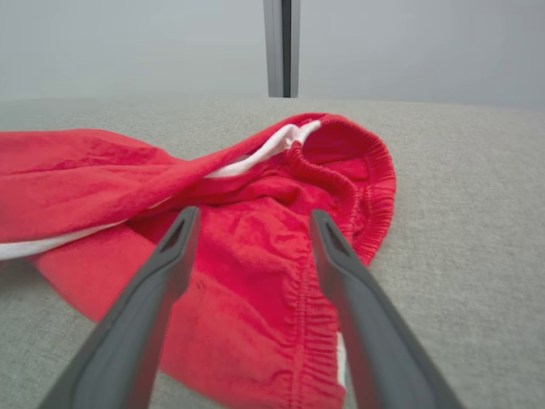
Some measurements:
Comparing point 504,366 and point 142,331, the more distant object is point 504,366.
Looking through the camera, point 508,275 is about 5.9 in away.
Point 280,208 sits 6.9 in from the camera.
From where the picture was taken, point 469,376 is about 4.6 in away.
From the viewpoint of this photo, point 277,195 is 7.3 in away.
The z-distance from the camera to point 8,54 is 27.9 in.
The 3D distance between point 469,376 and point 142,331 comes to 5.2 in.
